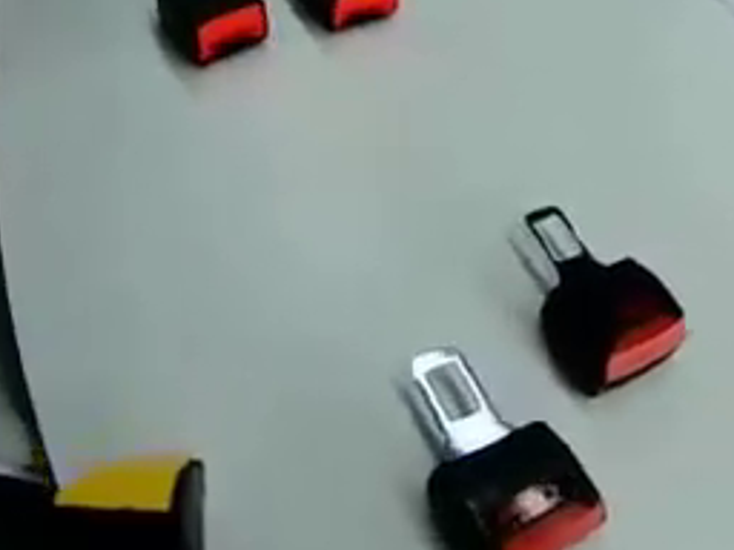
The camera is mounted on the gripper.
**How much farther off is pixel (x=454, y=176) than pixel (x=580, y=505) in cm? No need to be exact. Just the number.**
11

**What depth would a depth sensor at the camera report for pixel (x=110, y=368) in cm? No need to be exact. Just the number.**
23

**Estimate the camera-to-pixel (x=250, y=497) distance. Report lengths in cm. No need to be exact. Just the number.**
20

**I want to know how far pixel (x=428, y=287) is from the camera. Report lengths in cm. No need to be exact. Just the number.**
26

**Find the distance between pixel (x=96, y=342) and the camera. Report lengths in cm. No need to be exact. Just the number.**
23

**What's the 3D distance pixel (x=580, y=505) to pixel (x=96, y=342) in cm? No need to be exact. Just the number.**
19

